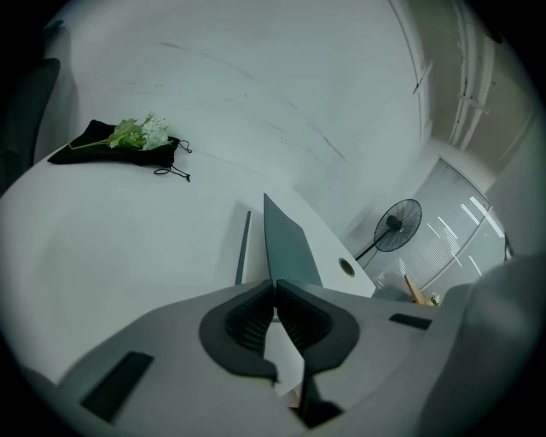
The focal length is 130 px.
**Compare the surface at (175, 161) with the surface at (361, 255): which one is closer to the camera?**
The surface at (175, 161)

**How far into the scene is the surface at (321, 136), counting from the camera (cm)? A rough figure will do.**
55 cm

**Depth of the surface at (317, 165) from the viewer (cm)? A rough figure will do.**
67 cm

